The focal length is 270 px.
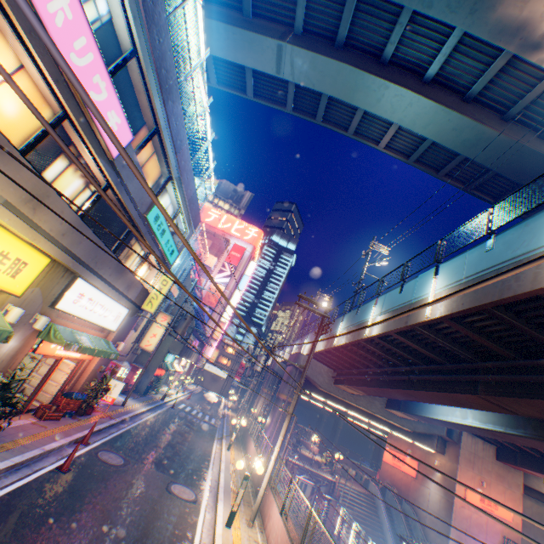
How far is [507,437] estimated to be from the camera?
51.5 feet

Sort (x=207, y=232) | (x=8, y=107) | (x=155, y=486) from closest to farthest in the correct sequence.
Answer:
(x=8, y=107)
(x=155, y=486)
(x=207, y=232)

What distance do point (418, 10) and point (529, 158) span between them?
1108cm

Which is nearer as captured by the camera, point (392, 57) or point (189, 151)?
point (189, 151)

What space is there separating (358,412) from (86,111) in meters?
30.2

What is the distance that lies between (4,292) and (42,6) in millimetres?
6829

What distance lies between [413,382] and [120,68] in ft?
61.2

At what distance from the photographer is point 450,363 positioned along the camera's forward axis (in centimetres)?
1320

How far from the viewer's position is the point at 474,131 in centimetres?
1678

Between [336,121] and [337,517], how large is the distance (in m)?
34.2

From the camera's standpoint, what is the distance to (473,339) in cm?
1072

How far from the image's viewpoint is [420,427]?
2612 centimetres

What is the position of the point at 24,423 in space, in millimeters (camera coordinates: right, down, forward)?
(-9124, 5587, 10016)

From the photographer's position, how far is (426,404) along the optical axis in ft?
69.8

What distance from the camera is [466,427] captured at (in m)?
18.0

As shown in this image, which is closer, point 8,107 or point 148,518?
point 8,107

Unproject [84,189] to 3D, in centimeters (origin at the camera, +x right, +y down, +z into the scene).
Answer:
(-623, -273, 905)

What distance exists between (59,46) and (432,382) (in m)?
18.3

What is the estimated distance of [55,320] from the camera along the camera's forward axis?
9977mm

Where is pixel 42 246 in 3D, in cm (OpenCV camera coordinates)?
(-650, -73, 769)

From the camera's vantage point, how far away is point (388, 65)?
55.7 feet

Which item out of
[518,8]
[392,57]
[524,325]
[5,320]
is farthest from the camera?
[392,57]
